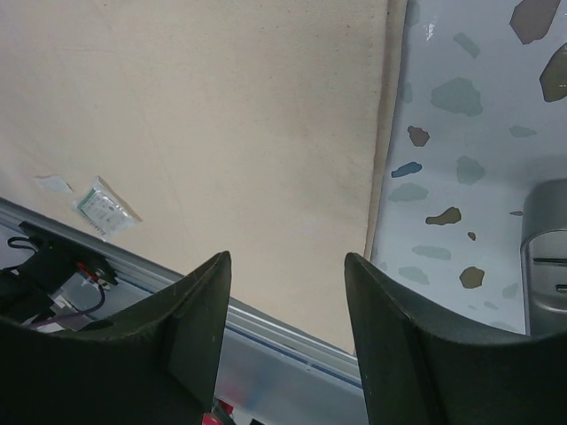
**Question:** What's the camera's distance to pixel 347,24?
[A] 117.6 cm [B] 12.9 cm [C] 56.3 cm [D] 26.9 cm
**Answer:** [B] 12.9 cm

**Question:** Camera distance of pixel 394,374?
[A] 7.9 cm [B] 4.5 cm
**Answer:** [A] 7.9 cm

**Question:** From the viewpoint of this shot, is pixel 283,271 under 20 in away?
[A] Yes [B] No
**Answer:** [A] Yes

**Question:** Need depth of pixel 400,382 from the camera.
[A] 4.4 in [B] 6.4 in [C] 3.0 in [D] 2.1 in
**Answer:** [C] 3.0 in

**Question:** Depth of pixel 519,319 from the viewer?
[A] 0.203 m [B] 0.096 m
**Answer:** [A] 0.203 m

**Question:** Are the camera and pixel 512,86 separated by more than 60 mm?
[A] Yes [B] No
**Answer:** [A] Yes

